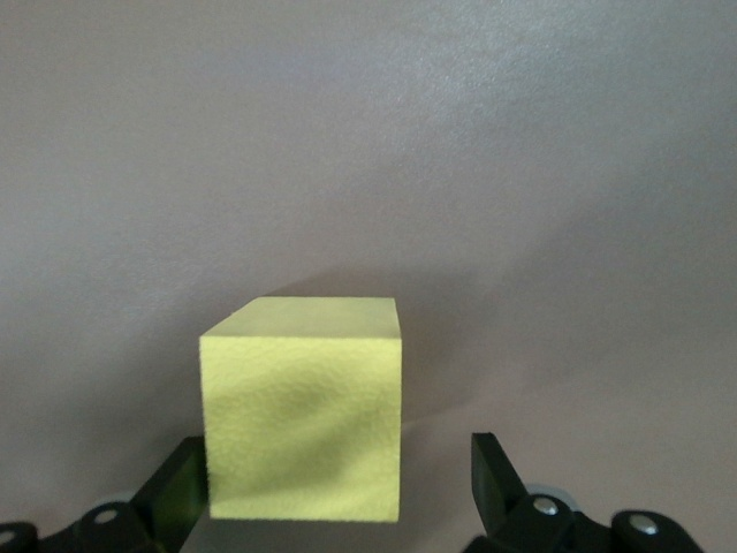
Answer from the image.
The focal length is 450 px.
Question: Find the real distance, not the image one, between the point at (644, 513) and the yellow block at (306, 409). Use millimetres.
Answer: ~84mm

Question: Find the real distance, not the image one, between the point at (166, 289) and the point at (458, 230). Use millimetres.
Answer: ~127mm

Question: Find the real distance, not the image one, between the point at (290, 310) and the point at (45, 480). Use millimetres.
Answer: ~155mm

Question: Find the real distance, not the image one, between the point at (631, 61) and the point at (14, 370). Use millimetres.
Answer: ~291mm

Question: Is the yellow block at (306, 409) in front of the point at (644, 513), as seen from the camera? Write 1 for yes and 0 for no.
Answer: 0

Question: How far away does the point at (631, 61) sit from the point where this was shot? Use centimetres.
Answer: ~17.3cm

